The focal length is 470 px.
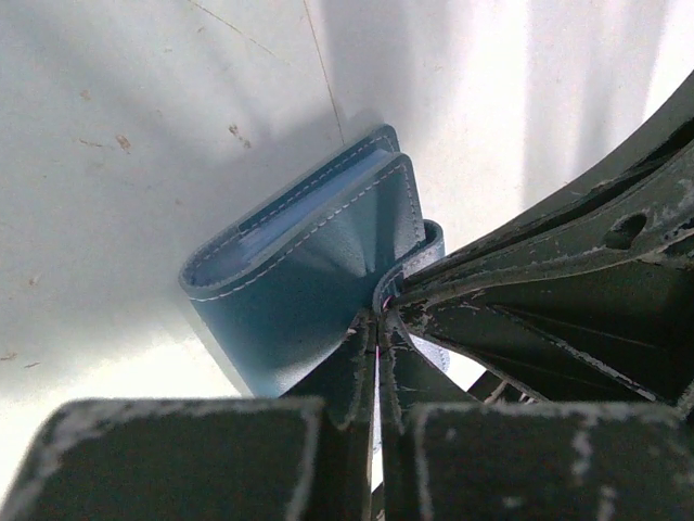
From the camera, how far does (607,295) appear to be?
105 mm

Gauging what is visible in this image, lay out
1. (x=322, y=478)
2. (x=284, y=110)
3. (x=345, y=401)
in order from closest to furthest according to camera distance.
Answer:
1. (x=322, y=478)
2. (x=345, y=401)
3. (x=284, y=110)

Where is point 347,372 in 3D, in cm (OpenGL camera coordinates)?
(0.0, -2.2, -9.4)

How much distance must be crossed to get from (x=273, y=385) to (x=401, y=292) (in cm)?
4.8

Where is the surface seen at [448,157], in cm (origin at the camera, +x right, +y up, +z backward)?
(3.8, 3.9, -17.3)

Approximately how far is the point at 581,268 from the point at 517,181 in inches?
5.05

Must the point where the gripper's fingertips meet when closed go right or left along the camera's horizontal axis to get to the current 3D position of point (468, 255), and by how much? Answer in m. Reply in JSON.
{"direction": "right", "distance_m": 0.025}

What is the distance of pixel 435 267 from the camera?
142 mm

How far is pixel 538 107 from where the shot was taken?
20.2 centimetres

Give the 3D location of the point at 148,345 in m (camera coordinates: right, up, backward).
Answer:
(-0.050, -0.021, -0.121)

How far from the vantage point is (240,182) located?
0.122 meters

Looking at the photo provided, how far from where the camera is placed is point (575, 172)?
0.252 metres

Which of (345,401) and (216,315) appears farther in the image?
(216,315)

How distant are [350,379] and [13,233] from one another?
7.1cm

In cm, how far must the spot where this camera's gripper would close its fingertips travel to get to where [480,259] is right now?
4.0

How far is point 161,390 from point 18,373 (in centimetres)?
3.3

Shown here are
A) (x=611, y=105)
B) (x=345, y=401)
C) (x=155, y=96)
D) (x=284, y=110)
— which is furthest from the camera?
(x=611, y=105)

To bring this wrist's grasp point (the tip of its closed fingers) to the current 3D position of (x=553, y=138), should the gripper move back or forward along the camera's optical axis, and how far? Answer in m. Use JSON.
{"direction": "forward", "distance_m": 0.074}

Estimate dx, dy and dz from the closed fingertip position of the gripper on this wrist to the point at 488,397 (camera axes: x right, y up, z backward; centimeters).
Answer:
(7.4, -6.3, -12.3)

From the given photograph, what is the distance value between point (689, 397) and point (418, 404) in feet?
0.210

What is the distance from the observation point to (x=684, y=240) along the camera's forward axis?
0.263ft

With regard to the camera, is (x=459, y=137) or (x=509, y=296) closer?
(x=509, y=296)

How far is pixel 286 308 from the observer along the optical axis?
12.5 centimetres

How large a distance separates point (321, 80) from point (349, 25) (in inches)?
0.67

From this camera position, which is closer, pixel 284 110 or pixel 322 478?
pixel 322 478

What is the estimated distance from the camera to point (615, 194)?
0.102 m

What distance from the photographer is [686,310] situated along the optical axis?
9.8 cm
